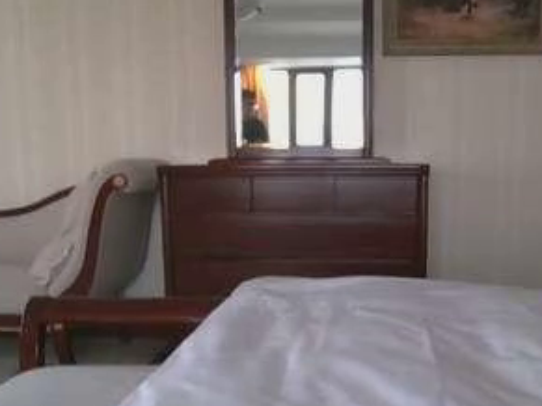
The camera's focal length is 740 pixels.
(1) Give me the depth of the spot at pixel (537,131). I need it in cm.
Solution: Approximately 346.3 centimetres.
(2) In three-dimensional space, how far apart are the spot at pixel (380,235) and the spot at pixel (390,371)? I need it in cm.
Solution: That's roughly 216.4 centimetres.
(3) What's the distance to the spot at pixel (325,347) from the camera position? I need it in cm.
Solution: The spot at pixel (325,347) sits about 111.1 centimetres away.
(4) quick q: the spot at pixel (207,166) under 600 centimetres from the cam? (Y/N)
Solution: Y
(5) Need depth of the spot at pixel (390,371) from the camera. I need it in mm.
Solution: About 967 millimetres.
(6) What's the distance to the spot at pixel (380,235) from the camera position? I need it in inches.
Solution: I'd estimate 122.3 inches.
